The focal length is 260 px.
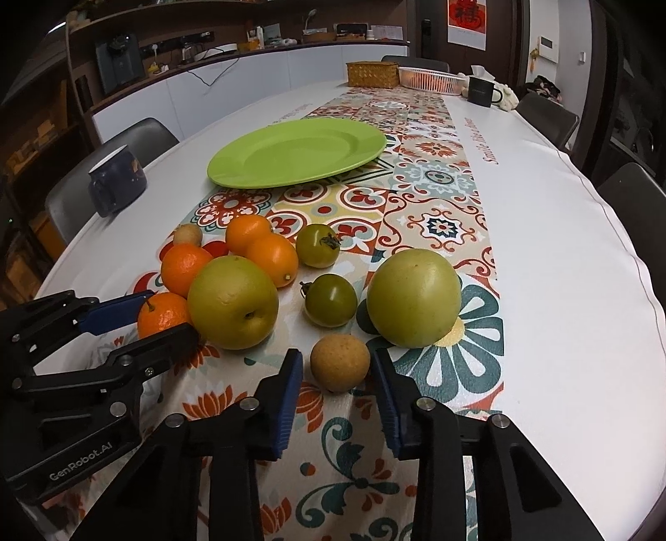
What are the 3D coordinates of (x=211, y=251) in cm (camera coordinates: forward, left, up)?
(19.2, 10.3, 2.8)

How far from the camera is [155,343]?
0.322ft

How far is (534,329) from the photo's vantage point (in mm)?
131

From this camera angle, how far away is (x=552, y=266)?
0.162m

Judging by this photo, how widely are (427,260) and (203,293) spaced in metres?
0.106

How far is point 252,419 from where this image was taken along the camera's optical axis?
7.1cm

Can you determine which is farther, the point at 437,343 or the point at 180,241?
the point at 180,241

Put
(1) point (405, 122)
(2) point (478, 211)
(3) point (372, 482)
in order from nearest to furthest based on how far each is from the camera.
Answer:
(3) point (372, 482), (2) point (478, 211), (1) point (405, 122)

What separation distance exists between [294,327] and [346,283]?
4.0 cm

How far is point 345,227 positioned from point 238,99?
148.5 centimetres

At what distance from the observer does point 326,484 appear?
0.092 meters

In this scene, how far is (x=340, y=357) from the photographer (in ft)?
0.356

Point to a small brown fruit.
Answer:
(339, 363)

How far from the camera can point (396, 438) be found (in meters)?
0.067

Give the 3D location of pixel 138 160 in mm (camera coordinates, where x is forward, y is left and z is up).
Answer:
(401, 452, 289)

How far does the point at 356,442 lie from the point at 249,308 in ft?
0.266

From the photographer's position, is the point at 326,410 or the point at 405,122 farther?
the point at 405,122

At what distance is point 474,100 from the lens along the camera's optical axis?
0.571 meters
